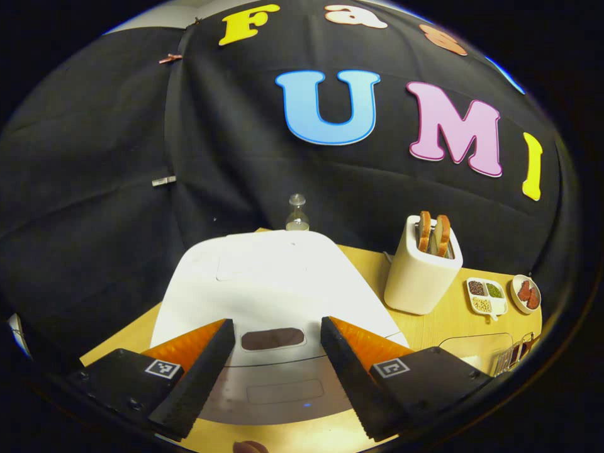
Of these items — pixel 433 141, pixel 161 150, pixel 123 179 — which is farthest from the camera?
pixel 161 150

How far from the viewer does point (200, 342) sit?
3.80 inches

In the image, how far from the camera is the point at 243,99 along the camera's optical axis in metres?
0.552

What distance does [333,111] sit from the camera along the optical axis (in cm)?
51.2

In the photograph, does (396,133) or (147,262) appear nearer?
(396,133)

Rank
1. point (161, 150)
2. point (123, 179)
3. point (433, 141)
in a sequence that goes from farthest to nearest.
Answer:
point (161, 150) → point (123, 179) → point (433, 141)

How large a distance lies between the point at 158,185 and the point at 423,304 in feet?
3.255

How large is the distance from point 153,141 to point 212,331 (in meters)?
0.864

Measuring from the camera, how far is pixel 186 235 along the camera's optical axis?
0.835 metres

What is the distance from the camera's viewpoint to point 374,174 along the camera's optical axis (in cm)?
56.5

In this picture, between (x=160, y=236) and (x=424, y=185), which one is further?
(x=160, y=236)

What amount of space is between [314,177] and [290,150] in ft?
0.410

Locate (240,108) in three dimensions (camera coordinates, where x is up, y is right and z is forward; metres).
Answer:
(0.474, -0.197, 0.570)

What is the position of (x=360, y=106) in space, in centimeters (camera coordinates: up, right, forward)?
(40.1, 18.9, 48.1)

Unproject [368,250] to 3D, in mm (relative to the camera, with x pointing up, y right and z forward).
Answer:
(-91, 234, 674)

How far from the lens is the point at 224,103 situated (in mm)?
569

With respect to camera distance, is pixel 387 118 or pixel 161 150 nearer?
pixel 387 118

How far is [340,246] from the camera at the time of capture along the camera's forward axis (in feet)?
2.178

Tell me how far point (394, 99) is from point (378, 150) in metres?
0.201

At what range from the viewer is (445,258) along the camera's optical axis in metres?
0.313

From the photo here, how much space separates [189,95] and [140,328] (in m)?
0.947

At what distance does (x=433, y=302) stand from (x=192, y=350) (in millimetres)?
427

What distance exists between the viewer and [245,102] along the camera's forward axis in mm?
556
